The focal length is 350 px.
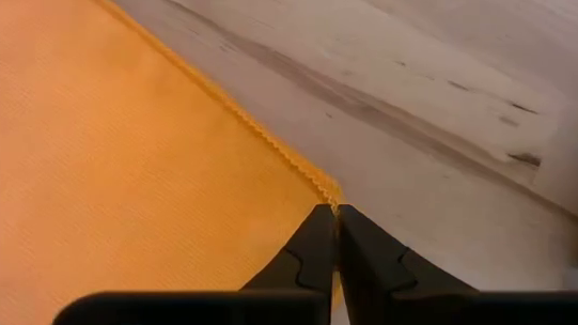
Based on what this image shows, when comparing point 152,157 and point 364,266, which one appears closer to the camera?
point 364,266

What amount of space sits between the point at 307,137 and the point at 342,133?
0.056 ft

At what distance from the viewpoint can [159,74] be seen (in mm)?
166

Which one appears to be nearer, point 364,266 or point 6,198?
point 364,266

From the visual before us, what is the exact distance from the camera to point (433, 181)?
162mm

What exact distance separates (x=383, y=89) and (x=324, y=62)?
3.2cm

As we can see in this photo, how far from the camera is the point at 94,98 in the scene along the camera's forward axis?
0.541 ft

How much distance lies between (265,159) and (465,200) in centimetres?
9.6

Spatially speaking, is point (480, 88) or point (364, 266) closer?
point (364, 266)

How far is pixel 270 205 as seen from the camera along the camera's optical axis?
157 mm

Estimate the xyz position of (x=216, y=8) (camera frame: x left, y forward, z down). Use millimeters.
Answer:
(36, 175, -78)

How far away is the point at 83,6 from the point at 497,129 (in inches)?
8.24

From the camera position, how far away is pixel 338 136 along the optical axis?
167 millimetres

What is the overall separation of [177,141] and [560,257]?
186 millimetres

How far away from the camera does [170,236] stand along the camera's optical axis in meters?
0.158

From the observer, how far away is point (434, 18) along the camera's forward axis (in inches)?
6.61

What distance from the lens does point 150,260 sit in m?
0.158

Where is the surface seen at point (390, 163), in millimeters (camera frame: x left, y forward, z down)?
(-49, 164, 0)

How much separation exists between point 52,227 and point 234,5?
0.442 ft

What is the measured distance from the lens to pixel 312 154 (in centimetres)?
16.7

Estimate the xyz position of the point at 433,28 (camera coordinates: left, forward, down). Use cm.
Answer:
(-7.2, 16.8, -6.7)
